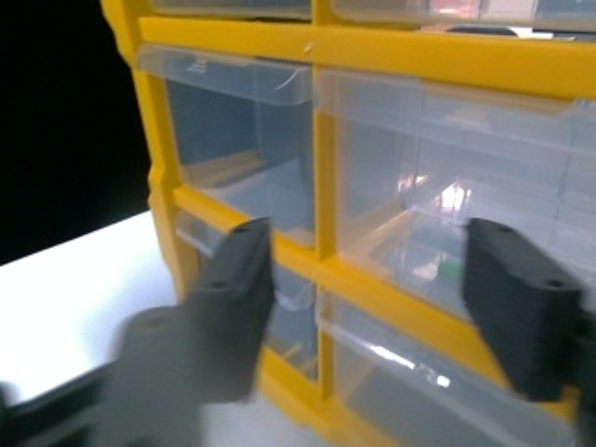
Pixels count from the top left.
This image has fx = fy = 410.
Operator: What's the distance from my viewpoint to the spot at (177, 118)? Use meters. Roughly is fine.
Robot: 0.23 meters.
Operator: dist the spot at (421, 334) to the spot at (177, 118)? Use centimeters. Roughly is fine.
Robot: 17 centimeters.
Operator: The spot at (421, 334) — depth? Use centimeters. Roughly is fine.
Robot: 15 centimeters.
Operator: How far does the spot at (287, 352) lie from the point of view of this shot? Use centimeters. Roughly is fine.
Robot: 24 centimeters.
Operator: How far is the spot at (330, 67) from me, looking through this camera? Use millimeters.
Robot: 136 millimeters.
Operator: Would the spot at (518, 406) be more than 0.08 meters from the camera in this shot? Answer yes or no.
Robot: Yes.
